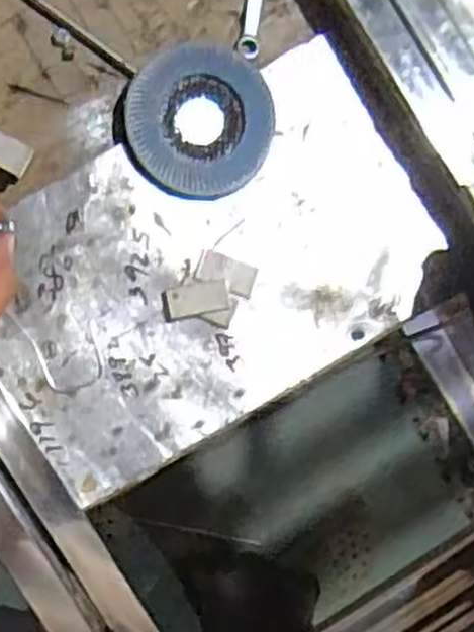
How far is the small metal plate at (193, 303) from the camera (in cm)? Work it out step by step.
Opposite edges: (162, 303), (230, 294)
True size ≈ 4.4 cm
Size in pixels = √((230 - 162)² + (303 - 294)²) = 69 px
Focal length ≈ 810 px
Depth = focal length · true size / size in pixels = 810 · 4.4 / 69 = 51.7 cm
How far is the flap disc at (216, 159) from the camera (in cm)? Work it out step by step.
Opposite edges: (114, 121), (275, 121)
True size ≈ 10.2 cm
Size in pixels = 275 - 114 = 161 px
Depth = focal length · true size / size in pixels = 810 · 10.2 / 161 = 51.3 cm
